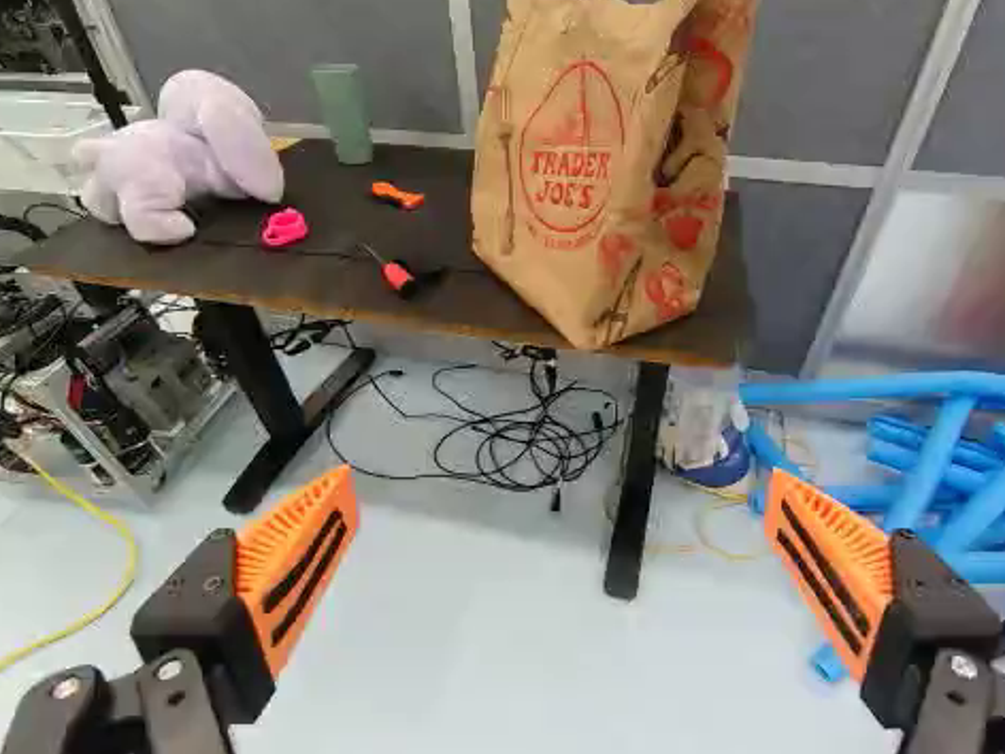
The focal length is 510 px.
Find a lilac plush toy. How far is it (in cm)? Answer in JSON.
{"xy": [182, 160], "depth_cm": 79.6}
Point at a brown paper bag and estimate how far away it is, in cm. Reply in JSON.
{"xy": [597, 167], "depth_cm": 55.7}
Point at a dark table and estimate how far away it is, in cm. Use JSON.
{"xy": [343, 231], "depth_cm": 80.9}
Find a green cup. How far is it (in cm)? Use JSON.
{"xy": [343, 111], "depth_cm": 100.4}
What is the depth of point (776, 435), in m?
1.306
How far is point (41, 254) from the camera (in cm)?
76.6
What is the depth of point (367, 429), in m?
1.365
